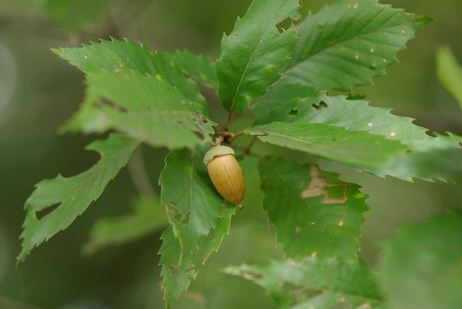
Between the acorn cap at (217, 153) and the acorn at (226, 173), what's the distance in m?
Somewhere around 0.009 m.
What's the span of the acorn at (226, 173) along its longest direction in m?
around 0.022 m
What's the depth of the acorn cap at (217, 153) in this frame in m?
Approximately 0.131 m.
